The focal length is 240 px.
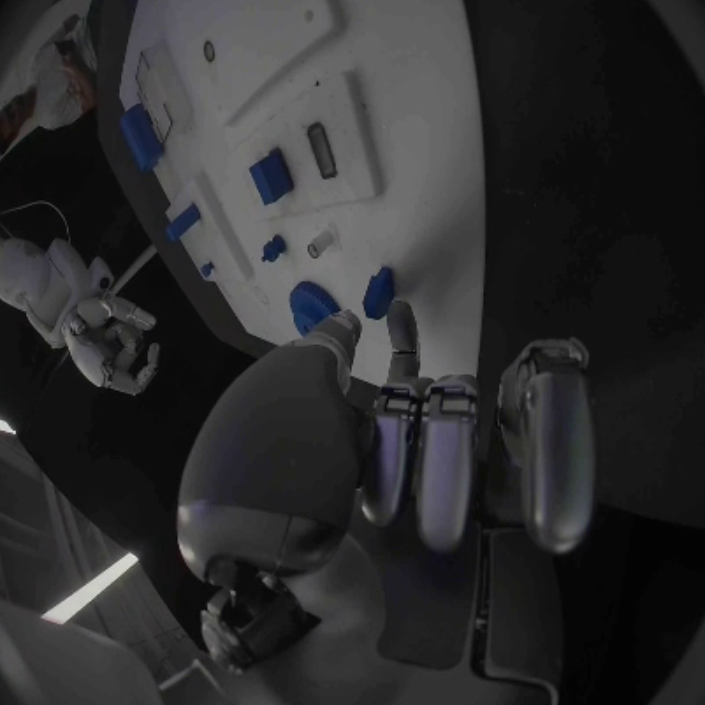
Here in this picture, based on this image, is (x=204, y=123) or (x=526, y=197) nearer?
(x=526, y=197)

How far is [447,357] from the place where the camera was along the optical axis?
0.167 metres

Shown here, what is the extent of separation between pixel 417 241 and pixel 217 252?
233mm

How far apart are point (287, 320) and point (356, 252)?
15.8 cm

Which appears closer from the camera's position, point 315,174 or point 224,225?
point 315,174

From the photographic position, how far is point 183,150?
176 mm

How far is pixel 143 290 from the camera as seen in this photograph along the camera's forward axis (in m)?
1.038

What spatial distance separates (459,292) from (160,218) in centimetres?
51.0

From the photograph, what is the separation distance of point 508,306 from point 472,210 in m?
0.054

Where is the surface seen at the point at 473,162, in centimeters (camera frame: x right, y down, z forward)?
(5.1, -6.4, 8.1)

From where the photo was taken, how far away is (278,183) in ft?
0.414

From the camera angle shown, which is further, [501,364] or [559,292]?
[501,364]

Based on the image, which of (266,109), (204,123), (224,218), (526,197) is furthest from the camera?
(224,218)

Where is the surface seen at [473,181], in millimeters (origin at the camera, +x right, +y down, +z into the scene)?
(53, -60, 87)

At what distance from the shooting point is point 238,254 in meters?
0.235

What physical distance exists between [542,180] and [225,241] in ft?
0.861

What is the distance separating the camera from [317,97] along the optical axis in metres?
0.089

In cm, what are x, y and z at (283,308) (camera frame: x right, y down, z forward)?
(-8.0, -4.1, 27.3)

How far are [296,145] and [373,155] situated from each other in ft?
0.150

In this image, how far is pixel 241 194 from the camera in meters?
0.165

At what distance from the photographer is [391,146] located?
0.319ft

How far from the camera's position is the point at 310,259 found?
0.188m

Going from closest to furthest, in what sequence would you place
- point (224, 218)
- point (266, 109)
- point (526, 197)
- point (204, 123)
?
1. point (526, 197)
2. point (266, 109)
3. point (204, 123)
4. point (224, 218)
